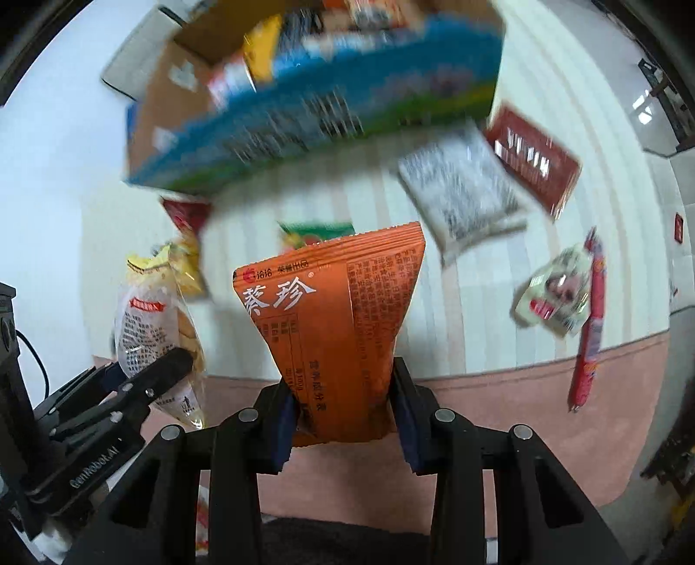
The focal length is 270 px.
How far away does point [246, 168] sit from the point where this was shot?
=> 22.7 cm
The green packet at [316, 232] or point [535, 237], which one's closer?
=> point [535, 237]
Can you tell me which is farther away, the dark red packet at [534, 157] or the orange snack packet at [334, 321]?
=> the dark red packet
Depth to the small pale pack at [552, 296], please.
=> 16.7 cm
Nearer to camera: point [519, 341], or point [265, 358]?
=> point [519, 341]
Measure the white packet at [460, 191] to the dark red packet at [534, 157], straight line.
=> 7.7 cm
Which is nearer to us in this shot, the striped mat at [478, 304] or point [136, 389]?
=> point [136, 389]
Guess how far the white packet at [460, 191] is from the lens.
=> 18.9 cm
